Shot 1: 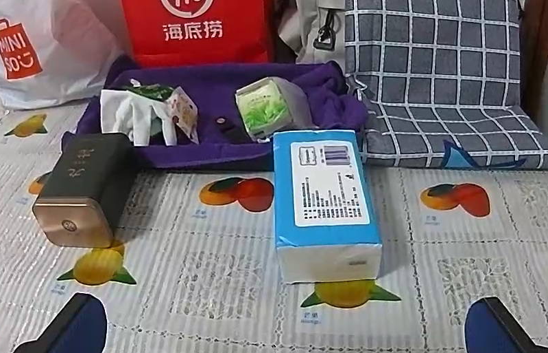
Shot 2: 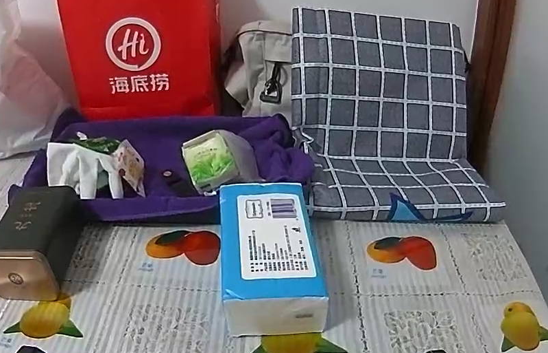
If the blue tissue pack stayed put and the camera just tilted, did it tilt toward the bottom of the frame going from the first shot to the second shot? no
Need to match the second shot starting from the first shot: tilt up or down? up
